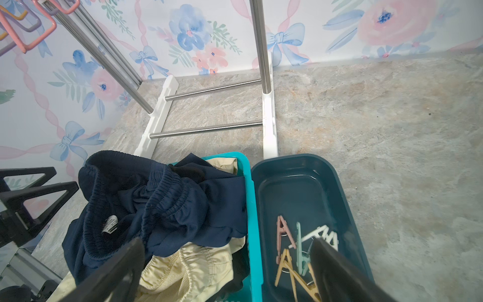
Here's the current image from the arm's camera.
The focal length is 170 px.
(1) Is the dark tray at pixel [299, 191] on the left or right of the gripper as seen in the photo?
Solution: Right.
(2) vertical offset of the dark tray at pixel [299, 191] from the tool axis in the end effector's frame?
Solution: 0.148 metres down.
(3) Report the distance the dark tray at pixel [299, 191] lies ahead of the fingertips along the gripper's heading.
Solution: 0.230 metres.
